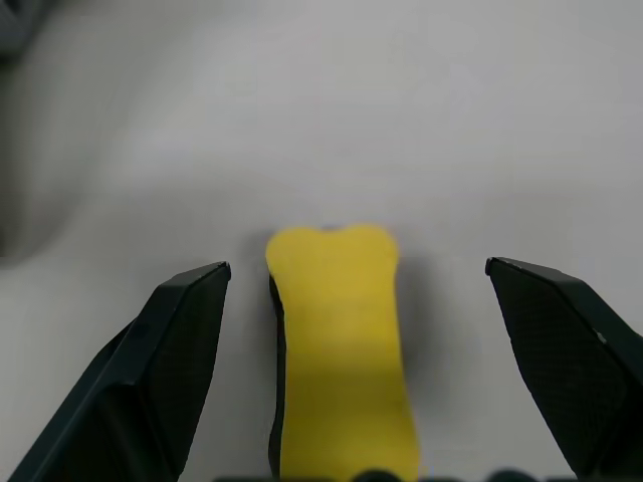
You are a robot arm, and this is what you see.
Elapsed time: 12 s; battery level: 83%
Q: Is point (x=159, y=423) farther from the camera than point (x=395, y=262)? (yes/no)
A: no
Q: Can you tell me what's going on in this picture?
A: Two dark gripper fingers are open on either side of a yellow object with a dark edge, which rests on a pale, plain surface.
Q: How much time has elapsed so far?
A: 12 s
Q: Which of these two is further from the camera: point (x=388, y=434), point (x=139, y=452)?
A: point (x=388, y=434)
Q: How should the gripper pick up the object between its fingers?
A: Squeeze gently from both sides
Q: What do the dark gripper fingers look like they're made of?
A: Probably black plastic or rubber
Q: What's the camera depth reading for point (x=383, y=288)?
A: about 4.1 inches
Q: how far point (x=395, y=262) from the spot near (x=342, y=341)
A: about 1.0 inches
